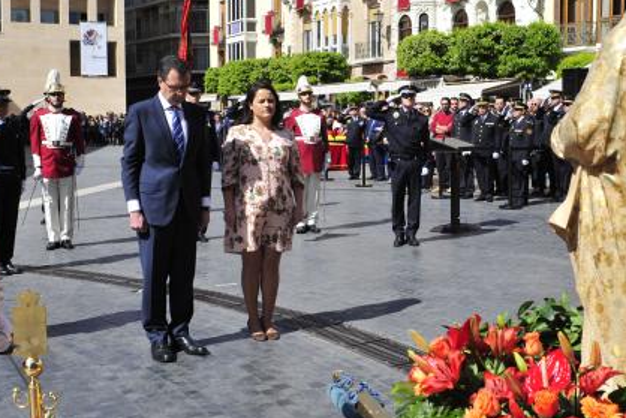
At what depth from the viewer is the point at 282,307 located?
27.0 ft

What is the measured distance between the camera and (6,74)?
62369mm

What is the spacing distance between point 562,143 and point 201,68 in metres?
78.2

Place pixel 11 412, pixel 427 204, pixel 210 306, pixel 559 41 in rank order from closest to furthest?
1. pixel 11 412
2. pixel 210 306
3. pixel 427 204
4. pixel 559 41

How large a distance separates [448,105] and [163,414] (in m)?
16.3

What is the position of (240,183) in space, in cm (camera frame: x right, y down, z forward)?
(-52, -18, 700)

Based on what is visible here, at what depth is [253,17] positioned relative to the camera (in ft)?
208

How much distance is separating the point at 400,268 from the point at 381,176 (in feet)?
43.5

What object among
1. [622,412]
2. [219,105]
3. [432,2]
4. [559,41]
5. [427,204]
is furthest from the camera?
[219,105]

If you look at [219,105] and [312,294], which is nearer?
[312,294]

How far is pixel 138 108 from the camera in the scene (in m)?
6.50

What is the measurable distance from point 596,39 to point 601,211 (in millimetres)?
30780

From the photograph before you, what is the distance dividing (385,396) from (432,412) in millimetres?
2273

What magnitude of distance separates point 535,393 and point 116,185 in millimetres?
20286

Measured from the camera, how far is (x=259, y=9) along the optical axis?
6182 centimetres

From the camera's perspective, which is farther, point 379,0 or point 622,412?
point 379,0

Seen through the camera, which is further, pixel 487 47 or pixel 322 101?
pixel 322 101

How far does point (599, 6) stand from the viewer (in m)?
32.0

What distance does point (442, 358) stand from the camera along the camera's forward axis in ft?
10.7

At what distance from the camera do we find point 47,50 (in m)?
63.5

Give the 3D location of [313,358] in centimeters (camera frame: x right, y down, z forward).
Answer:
(1, 101, 652)

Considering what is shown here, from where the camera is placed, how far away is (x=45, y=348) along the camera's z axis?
10.1ft

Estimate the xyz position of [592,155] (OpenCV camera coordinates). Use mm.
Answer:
(890, -172, 3047)
